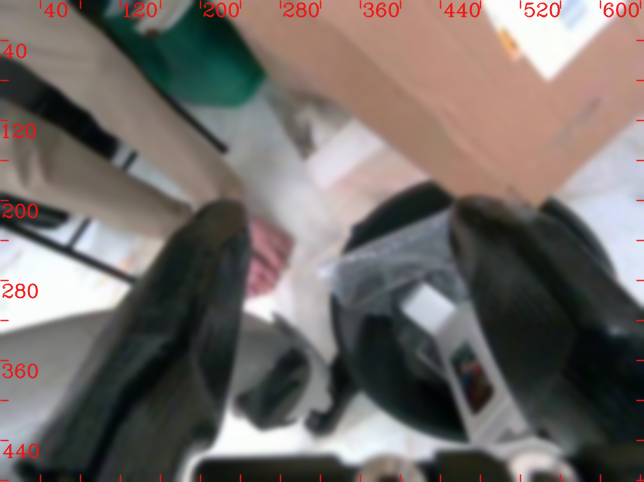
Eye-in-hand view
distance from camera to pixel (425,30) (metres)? 0.186m.
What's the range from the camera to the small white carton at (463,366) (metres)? 0.403m.
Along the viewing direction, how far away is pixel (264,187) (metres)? 1.018m.
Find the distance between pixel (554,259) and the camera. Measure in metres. 0.064m.
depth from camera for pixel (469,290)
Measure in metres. 0.094m.
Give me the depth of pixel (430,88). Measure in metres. 0.195m.
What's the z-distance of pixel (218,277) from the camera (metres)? 0.068m.
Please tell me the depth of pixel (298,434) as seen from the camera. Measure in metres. 0.731m.
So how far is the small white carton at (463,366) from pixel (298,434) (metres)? 0.438m.
